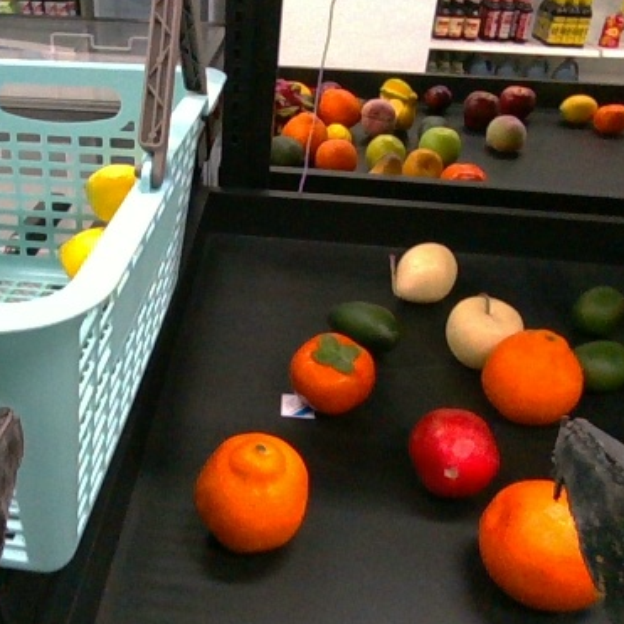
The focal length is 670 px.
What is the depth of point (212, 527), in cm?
51.1
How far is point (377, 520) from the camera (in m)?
0.55
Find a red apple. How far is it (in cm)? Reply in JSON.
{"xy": [454, 456], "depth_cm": 55.4}
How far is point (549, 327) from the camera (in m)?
0.82
